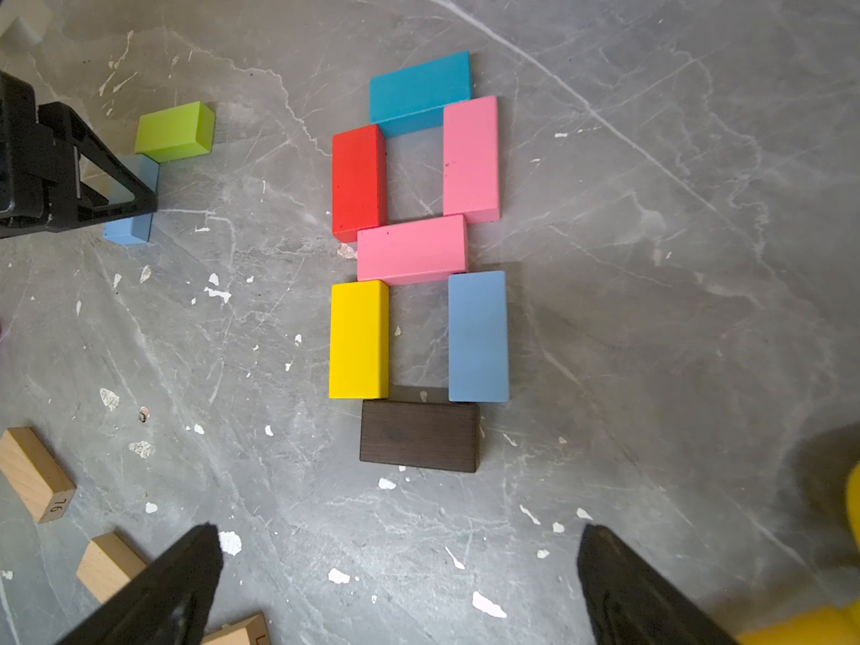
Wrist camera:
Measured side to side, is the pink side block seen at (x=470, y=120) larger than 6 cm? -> no
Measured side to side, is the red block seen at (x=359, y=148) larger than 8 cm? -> no
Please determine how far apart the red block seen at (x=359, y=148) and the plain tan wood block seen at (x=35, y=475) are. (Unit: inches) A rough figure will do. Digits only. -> 12
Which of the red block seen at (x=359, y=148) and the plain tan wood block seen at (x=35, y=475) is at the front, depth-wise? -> red block
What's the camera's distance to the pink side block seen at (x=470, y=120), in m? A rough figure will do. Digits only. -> 0.20
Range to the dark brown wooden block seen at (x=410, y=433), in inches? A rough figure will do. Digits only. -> 7
